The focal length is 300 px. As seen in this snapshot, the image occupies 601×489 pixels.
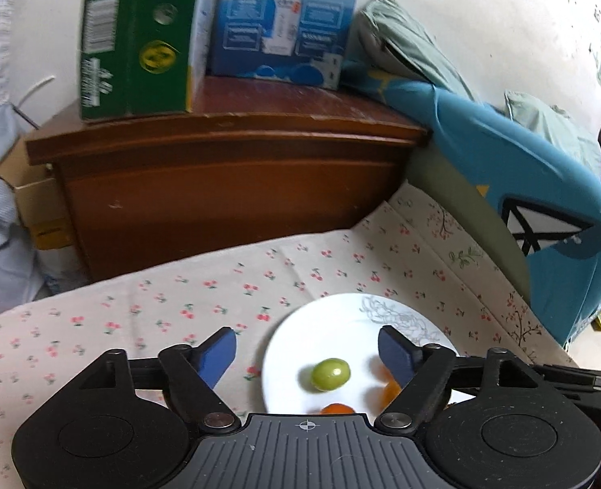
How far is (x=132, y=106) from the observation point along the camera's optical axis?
23.2 cm

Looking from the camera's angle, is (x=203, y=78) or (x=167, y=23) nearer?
(x=167, y=23)

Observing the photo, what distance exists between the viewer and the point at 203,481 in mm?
40

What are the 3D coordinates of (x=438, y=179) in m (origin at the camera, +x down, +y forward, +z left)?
(-0.090, 0.372, -0.185)

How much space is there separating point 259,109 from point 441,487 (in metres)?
0.325

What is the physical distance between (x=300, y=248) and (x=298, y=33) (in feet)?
1.216

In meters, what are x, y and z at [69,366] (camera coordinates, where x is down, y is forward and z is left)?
(0.109, 0.203, 0.217)

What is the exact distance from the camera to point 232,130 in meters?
0.282

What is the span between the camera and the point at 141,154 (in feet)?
0.892

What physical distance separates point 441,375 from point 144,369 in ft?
0.305

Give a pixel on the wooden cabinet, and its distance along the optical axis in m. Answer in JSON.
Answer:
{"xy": [227, 190], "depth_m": 0.341}

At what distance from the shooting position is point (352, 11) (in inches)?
15.50

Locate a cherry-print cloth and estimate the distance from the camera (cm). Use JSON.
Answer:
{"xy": [154, 303], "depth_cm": 28.0}

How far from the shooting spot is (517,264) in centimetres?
26.8

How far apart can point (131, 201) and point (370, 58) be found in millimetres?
460

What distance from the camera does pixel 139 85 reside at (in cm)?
22.2

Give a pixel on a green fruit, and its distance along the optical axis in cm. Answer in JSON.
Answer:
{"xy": [331, 374], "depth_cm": 23.2}

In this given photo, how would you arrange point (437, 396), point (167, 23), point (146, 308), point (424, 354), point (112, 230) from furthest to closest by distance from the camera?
point (112, 230), point (146, 308), point (167, 23), point (424, 354), point (437, 396)

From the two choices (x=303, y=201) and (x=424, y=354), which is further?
(x=303, y=201)

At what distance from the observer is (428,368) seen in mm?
81
